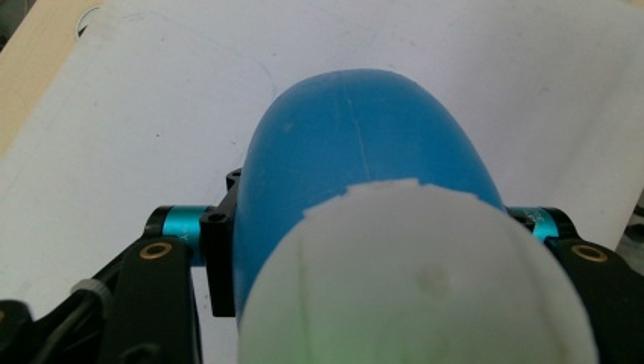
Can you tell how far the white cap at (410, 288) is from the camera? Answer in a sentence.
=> From where the picture was taken, the white cap at (410, 288) is about 6.1 cm away.
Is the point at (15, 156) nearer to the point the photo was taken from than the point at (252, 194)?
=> No
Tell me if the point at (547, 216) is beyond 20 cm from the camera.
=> No
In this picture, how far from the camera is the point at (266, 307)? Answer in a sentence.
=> The point at (266, 307) sits 6.4 cm from the camera.
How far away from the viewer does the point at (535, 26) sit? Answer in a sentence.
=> The point at (535, 26) is at a depth of 28.4 cm.
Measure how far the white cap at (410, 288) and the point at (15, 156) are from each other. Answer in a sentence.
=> The 3D distance between the white cap at (410, 288) and the point at (15, 156) comes to 39.1 cm.
